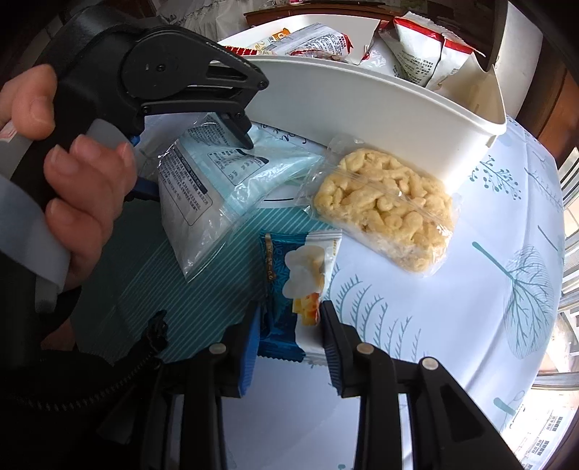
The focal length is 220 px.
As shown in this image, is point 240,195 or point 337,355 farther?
point 240,195

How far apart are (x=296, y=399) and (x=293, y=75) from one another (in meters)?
0.210

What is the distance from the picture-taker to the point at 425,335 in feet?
0.369

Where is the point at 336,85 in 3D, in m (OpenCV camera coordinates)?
(0.028, -0.100, 0.107)

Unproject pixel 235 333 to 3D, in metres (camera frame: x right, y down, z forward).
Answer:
(-0.023, 0.035, 0.086)

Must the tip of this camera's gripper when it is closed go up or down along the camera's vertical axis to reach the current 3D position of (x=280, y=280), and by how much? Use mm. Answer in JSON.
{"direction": "up", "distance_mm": 20}

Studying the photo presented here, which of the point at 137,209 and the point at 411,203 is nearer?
the point at 411,203

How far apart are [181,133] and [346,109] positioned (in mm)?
224

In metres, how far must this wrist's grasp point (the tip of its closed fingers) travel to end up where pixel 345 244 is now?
0.055

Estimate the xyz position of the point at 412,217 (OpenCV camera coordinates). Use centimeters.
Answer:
(6.8, -1.8, 11.0)

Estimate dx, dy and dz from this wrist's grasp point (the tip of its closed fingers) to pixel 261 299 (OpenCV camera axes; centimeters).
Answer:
(-2.0, -0.4, 1.1)

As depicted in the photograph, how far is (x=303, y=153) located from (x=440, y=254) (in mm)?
111

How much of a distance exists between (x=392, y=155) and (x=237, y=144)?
4.34 inches

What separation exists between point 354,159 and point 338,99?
1.66 inches

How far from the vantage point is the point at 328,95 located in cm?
11.8

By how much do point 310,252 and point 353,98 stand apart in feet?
0.324

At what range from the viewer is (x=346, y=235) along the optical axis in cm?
14.7

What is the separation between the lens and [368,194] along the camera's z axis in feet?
0.395

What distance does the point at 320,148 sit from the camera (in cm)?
17.8

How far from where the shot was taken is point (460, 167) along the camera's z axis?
97 millimetres

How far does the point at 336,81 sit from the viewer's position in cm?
10.3

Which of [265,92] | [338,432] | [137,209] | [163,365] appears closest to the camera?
[163,365]

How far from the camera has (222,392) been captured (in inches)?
2.53

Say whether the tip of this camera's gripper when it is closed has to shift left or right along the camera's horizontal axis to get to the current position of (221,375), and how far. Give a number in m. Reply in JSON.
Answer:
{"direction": "left", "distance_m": 0.025}

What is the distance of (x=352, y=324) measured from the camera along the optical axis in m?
0.125

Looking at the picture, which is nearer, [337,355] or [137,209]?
[337,355]

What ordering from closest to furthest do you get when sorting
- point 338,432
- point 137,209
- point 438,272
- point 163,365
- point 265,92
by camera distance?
point 163,365 < point 338,432 < point 438,272 < point 265,92 < point 137,209
